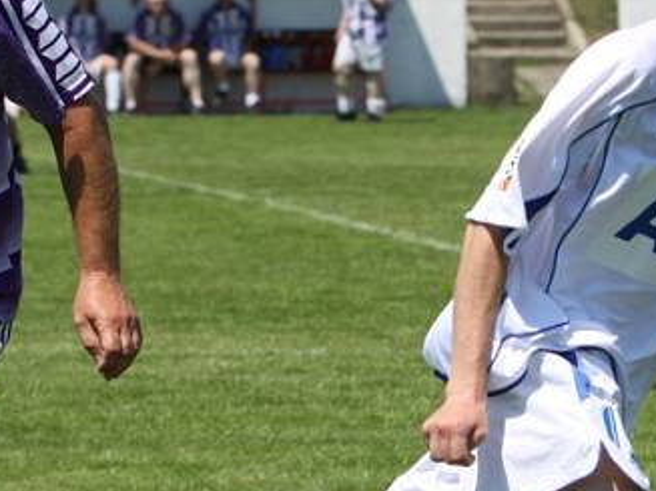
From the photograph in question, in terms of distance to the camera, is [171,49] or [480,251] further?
[171,49]

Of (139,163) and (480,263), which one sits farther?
(139,163)

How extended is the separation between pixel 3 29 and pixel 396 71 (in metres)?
30.7

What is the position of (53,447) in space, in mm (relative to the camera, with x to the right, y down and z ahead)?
(-1038, 765, 10763)

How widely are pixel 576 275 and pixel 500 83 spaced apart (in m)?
31.8

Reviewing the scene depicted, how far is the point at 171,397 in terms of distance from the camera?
12031 mm

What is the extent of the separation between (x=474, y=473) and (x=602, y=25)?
115ft

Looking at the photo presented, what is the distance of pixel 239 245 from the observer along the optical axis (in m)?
18.7

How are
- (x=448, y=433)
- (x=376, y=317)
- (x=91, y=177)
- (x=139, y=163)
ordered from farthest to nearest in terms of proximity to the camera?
(x=139, y=163), (x=376, y=317), (x=91, y=177), (x=448, y=433)

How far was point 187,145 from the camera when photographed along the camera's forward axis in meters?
29.3

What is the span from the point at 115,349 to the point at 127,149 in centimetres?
2308

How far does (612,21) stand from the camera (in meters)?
39.8

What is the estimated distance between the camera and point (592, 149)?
5.07 m

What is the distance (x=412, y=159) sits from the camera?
2713cm

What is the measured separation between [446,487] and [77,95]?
1.28 meters

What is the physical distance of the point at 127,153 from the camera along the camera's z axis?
28.1m

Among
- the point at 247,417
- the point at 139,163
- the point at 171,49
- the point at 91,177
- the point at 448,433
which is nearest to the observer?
the point at 448,433

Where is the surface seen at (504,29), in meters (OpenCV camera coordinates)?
(2.42, -2.97, 39.21)

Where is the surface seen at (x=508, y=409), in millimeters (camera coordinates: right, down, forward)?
(318, 289, 5004)

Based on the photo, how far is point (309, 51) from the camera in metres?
36.1

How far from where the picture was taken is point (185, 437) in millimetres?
10930

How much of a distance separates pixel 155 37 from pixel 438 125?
13.7ft

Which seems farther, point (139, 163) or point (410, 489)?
point (139, 163)
